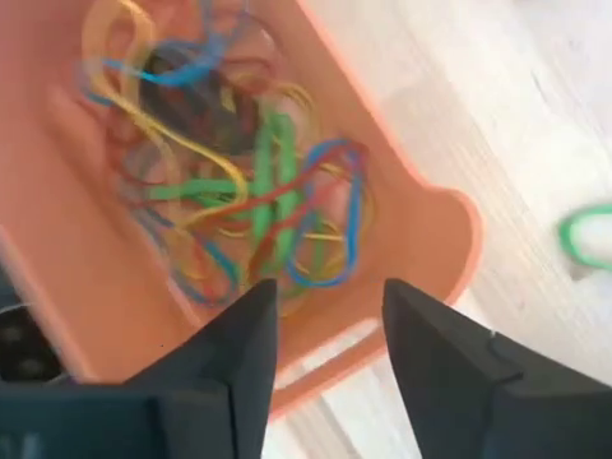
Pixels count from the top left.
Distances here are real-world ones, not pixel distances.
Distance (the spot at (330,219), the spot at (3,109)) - 6.0 inches.
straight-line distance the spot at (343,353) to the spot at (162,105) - 4.8 inches.
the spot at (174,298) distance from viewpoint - 8.1 inches.
